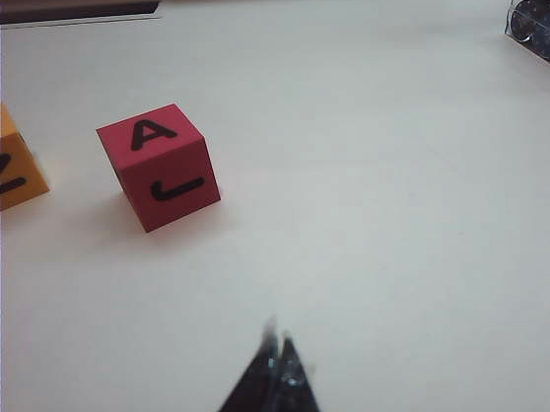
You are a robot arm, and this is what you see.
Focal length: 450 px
Query: Distance, please: fingertips to the yellow block near 18,169. Use centimeters. Format: JSON
Result: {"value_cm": 27.4}
